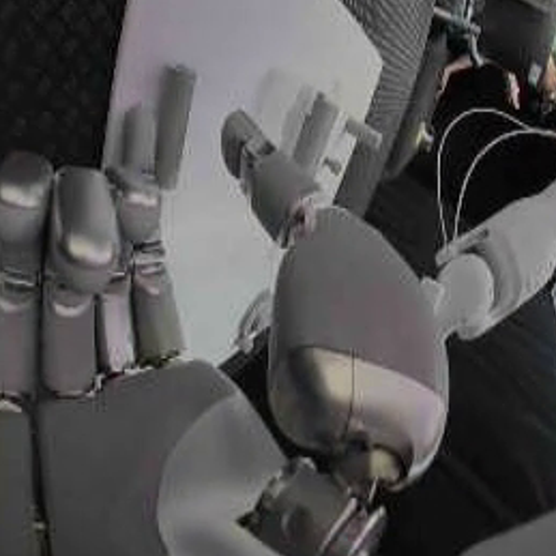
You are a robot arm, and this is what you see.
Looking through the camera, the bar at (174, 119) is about 5 in away.
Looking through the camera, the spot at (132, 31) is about 4 in away.
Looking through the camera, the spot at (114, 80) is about 4 in away.
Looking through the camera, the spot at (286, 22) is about 7 in away.
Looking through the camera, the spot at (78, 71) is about 3 in away.
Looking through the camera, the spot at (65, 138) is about 4 in away.
